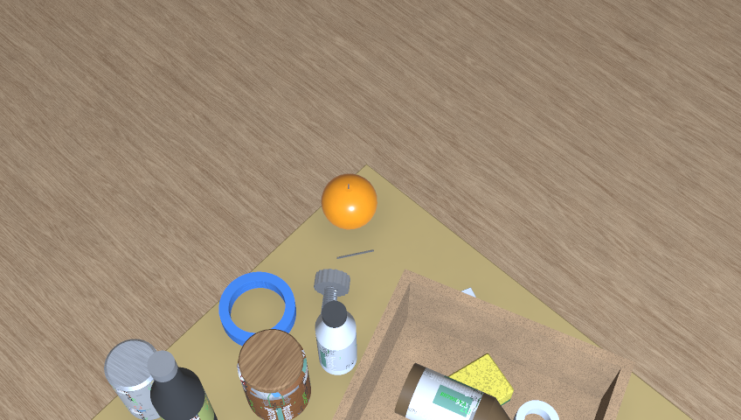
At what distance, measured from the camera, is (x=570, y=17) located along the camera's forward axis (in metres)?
2.449

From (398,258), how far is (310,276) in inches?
4.94

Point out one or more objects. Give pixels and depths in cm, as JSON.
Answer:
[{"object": "can", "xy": [132, 376], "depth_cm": 116.9}]

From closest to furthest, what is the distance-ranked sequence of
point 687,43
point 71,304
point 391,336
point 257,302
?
1. point 391,336
2. point 257,302
3. point 71,304
4. point 687,43

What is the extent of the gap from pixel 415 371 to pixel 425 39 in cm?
137.1

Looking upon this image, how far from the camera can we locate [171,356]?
1.066 metres

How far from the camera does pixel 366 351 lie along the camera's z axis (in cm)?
118.6

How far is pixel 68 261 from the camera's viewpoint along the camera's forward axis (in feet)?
6.971

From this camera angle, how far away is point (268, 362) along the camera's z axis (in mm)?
1174

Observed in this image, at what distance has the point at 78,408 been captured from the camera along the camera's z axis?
196.7 centimetres

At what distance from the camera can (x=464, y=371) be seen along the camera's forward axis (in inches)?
49.44

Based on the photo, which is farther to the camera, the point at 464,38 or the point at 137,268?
the point at 464,38

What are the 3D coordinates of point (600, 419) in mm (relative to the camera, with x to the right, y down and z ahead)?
(275, 250, 1176)

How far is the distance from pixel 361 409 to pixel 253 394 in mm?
148

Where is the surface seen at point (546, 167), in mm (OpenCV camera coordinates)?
(399, -96, 2237)

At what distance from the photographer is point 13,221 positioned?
2172 mm

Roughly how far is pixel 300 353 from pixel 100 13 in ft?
5.099

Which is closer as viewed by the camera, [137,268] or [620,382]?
[620,382]
